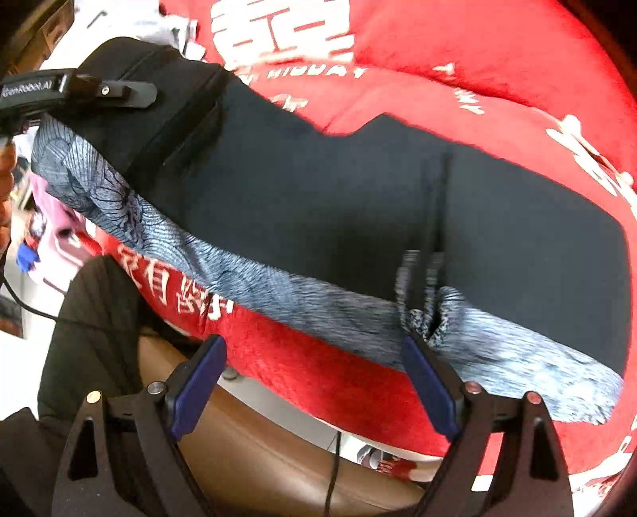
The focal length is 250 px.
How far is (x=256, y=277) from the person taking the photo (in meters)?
0.174

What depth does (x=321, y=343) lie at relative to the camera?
177mm

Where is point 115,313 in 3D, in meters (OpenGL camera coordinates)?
(-0.247, -0.052, -0.232)

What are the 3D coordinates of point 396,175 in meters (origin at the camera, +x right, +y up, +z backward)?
(0.065, 0.074, -0.171)

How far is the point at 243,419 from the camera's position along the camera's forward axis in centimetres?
19.5

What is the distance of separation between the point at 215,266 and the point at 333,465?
0.646ft

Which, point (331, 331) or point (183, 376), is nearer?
point (183, 376)

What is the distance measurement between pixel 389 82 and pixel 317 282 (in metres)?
0.410

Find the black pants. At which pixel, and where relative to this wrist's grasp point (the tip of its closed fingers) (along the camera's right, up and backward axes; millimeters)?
(318, 199), offset (4, 91, -48)

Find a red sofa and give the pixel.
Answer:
[497,51]

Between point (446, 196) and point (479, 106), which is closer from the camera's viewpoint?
point (446, 196)

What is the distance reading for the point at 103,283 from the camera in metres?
0.240

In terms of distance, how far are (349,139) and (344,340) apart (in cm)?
17.1

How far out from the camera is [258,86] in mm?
360

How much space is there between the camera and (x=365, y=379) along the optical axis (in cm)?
16.0

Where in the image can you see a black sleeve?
[91,314]

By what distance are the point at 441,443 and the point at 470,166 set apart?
0.215 metres

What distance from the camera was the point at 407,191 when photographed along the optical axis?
0.164 metres

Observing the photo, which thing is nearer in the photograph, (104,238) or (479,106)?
(479,106)

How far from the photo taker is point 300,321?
0.165 m
